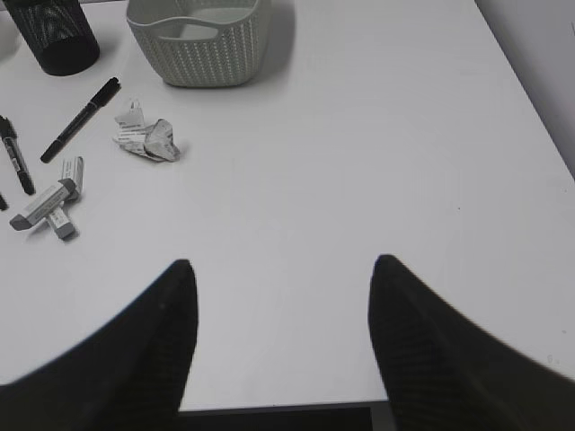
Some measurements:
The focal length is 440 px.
### For the gripper to line up with the basket at <196, 42>, what vertical move in the end effector's frame is needed? Answer in m.
Up: 0.030 m.

### Which way must you shift to be aligned with the eraser at <45, 204>: left or right?
Left.

### Where along the depth axis is the basket at <196, 42>, counting from the camera? Answer in m.
Approx. 0.471 m.

